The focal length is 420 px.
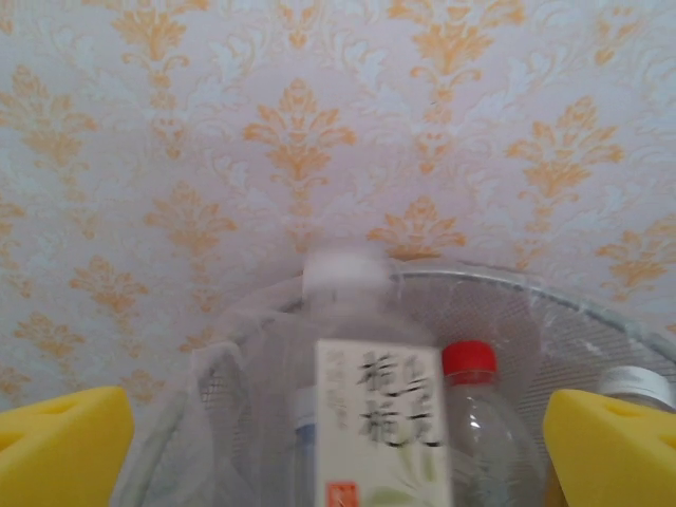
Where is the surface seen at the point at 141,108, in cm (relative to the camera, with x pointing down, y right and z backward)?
(-7.8, -10.2, -22.0)

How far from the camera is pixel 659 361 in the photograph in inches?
7.66

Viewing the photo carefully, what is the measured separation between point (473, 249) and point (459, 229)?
1.9 centimetres

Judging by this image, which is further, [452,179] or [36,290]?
[36,290]

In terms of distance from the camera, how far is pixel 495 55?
0.192m

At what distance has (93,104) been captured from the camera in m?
0.221

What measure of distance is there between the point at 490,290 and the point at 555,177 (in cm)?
7.1

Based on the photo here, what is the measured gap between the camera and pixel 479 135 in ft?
0.709

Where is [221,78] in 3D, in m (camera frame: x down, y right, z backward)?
(-0.089, -0.056, -0.208)

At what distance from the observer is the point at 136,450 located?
0.149 m

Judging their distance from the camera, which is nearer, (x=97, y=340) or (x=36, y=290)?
(x=36, y=290)

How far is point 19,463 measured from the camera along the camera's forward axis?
0.063 meters

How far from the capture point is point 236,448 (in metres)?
0.188

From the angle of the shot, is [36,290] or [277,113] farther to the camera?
[36,290]

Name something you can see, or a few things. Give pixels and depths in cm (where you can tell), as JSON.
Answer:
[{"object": "red-capped bottle", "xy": [472, 417], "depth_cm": 23.1}, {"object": "white-capped bottle", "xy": [379, 424]}]

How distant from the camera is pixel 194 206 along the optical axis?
256mm

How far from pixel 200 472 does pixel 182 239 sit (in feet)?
0.493

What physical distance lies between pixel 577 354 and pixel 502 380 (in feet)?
0.149
